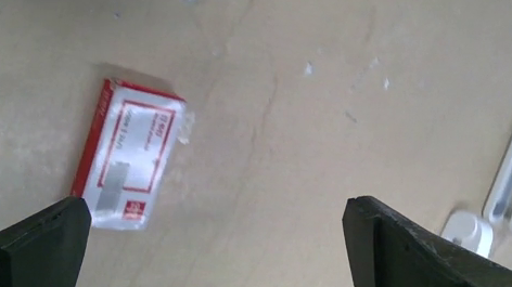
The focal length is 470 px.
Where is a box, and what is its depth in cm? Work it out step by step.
Pixel: (139, 112)
Endpoints: (104, 228), (147, 88)
Span in the image = √((147 - 104)² + (228 - 88)²) = 146 px
Actual span ≈ 7.0 cm
Depth = focal length × actual span / span in the image = 470 × 7.0 / 146 = 22.5 cm
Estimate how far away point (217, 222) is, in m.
0.277
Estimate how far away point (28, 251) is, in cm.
10.4
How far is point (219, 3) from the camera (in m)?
0.234
